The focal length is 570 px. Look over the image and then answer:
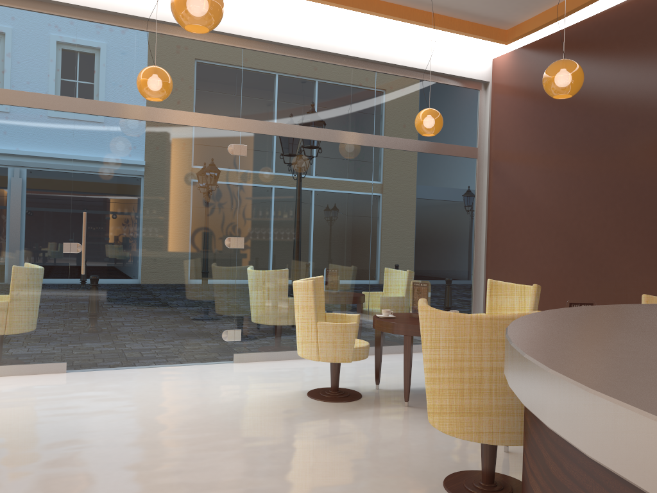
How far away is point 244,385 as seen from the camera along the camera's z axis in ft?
17.0

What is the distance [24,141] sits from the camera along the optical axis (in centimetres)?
529

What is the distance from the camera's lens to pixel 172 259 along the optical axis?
587 centimetres

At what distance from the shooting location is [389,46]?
6.79m

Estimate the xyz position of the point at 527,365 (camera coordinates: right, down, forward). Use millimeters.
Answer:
(375, 225, 1075)

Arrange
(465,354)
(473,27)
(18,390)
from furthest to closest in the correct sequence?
(473,27) → (18,390) → (465,354)

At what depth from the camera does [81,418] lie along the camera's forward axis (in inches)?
161

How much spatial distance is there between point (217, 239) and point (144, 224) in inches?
29.9

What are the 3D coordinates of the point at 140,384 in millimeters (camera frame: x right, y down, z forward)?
(-1682, 1239, 5101)

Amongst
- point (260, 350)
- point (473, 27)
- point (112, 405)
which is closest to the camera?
point (112, 405)

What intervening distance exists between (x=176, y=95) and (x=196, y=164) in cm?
72

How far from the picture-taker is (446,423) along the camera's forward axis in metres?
2.91

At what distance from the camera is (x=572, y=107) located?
20.3 feet

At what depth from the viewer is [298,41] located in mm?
6310

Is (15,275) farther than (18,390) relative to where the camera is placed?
Yes

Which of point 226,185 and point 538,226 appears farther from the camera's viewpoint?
point 538,226

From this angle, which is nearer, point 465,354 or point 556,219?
point 465,354

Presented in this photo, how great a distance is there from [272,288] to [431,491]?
3.57 meters

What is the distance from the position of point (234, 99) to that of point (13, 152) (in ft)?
7.22

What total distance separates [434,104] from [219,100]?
2.74 m

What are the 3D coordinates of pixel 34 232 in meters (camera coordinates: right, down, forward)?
(-2.76, -0.14, 5.34)

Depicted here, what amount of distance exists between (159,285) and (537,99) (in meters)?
4.77

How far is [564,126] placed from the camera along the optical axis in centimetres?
629
